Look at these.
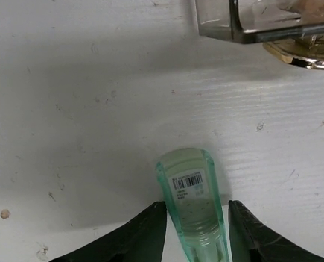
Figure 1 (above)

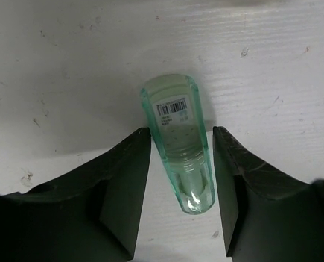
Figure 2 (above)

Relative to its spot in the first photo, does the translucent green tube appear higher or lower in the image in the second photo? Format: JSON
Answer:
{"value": "higher"}
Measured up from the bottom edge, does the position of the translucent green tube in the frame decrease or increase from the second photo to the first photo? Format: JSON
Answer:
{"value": "decrease"}
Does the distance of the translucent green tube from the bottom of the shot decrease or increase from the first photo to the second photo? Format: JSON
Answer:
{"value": "increase"}
